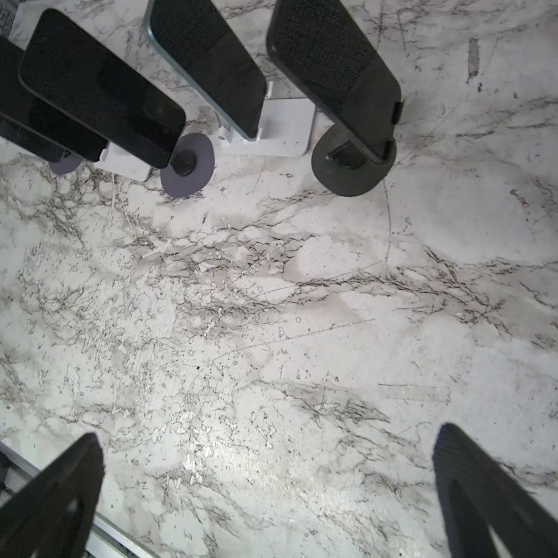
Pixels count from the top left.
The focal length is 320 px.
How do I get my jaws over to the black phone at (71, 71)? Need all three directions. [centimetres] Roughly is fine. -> 16 to the left, 11 up and 28 forward
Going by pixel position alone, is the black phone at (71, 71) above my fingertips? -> yes
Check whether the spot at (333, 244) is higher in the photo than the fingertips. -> yes
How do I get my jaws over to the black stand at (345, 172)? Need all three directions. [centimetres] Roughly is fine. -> 11 to the right, 2 up and 29 forward
